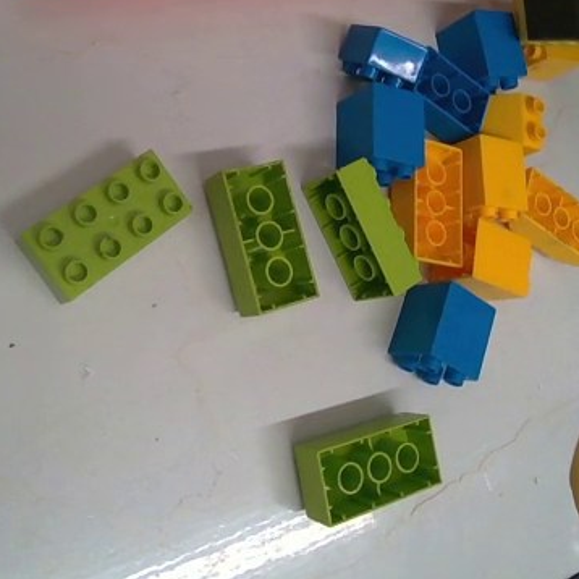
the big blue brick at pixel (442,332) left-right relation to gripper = Right.
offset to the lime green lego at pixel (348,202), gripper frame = Right 0.05 m; down 0.05 m; forward 0.20 m.
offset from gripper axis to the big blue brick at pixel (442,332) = Right 0.09 m; down 0.10 m.
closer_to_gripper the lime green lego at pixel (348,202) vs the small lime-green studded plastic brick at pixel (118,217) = The small lime-green studded plastic brick.
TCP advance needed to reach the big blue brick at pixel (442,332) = 0.17 m.
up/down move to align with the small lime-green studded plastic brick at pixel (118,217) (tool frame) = Down 0.04 m.
